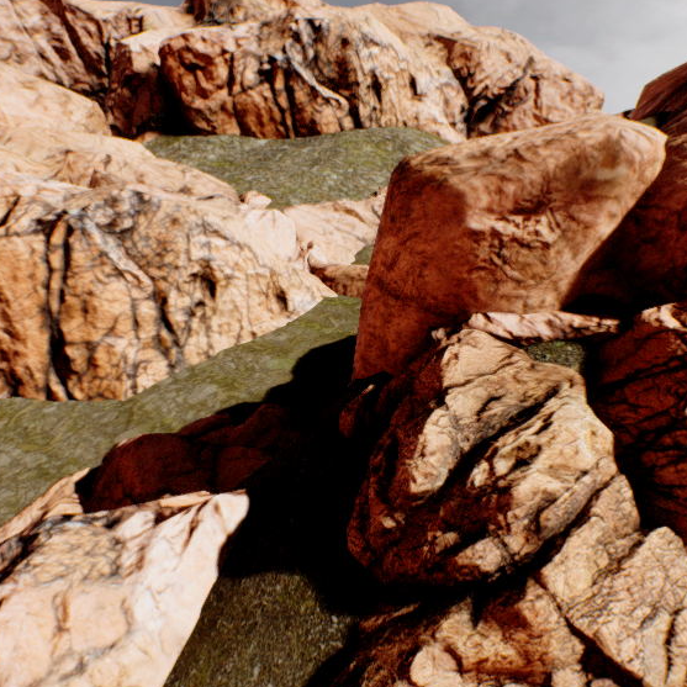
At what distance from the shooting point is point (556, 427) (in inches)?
172

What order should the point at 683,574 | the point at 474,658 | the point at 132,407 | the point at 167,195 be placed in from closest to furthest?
the point at 474,658 → the point at 683,574 → the point at 132,407 → the point at 167,195

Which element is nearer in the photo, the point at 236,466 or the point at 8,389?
the point at 236,466

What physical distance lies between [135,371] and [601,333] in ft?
54.8

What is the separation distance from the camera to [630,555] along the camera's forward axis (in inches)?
160

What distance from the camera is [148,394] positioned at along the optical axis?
16487 millimetres

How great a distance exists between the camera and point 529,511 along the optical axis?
4.10 m

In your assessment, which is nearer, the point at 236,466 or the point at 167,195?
the point at 236,466

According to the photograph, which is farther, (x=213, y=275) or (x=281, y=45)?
(x=281, y=45)

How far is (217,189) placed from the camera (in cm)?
3411

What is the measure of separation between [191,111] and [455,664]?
61753mm

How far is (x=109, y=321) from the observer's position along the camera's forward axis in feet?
54.1

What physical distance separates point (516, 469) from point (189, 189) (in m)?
34.1

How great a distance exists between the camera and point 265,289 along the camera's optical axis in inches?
807

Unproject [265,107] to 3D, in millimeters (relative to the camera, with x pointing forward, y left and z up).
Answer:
(51055, 10012, 30242)

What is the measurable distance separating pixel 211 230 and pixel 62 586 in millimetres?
16546

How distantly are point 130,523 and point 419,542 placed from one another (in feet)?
15.4

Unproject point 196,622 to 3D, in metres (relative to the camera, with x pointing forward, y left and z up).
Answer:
(5.52, 2.08, -3.96)

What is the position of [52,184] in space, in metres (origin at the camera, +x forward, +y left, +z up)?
(18.75, 13.87, 7.57)

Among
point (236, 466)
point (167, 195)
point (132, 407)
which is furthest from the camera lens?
point (167, 195)

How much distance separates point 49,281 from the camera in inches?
645

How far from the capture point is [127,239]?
18037 millimetres

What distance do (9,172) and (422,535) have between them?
2355 centimetres
